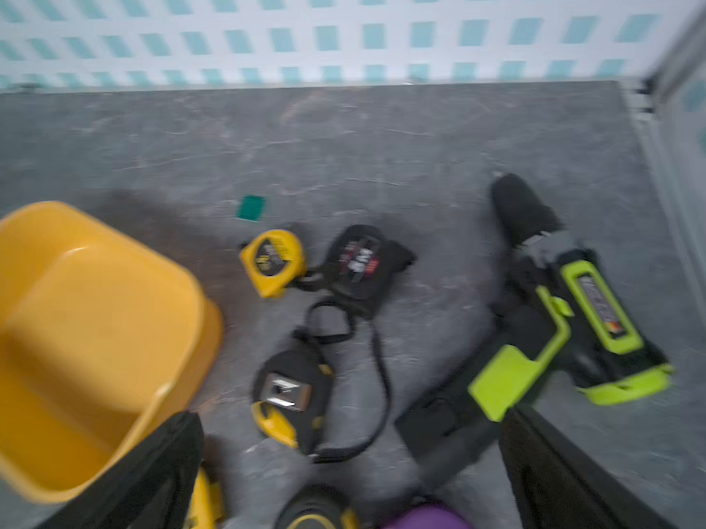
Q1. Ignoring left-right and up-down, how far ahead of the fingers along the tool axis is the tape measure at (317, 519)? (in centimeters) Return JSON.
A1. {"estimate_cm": 5.8}

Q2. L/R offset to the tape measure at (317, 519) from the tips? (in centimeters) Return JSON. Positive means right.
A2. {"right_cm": -2.4}

